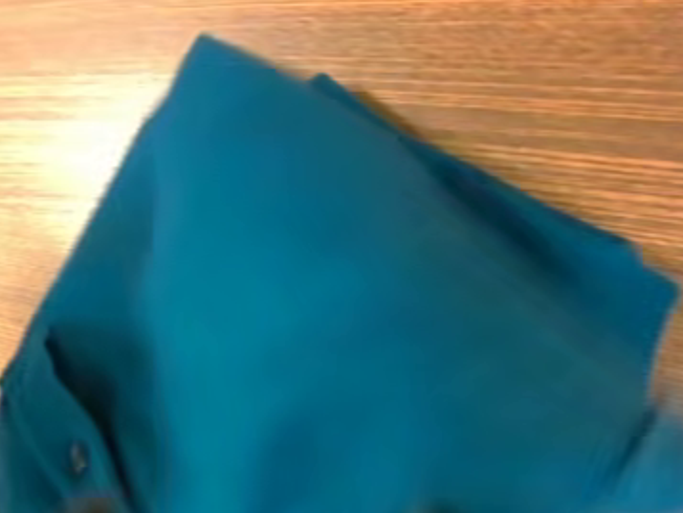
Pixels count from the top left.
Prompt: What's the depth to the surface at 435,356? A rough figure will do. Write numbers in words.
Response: two hundred thirty-two millimetres

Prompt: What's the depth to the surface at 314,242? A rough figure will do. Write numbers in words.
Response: two hundred fifty-two millimetres

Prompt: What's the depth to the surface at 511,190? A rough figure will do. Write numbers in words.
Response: two hundred forty-two millimetres

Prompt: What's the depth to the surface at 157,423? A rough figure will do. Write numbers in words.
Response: two hundred sixty-two millimetres

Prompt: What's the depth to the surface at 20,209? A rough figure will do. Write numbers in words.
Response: three hundred twenty-one millimetres

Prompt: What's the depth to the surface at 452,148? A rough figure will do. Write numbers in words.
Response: two hundred fifty-three millimetres

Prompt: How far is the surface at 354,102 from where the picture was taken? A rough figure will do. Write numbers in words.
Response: two hundred sixty-four millimetres

